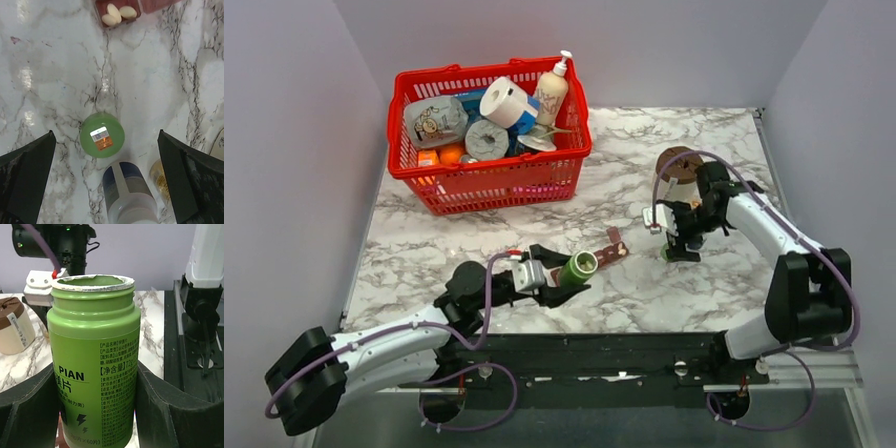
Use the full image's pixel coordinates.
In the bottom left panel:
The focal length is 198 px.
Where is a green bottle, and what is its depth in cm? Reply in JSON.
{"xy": [94, 367], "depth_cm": 9.1}
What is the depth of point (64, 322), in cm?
8.7
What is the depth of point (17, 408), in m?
0.07
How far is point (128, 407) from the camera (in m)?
0.11
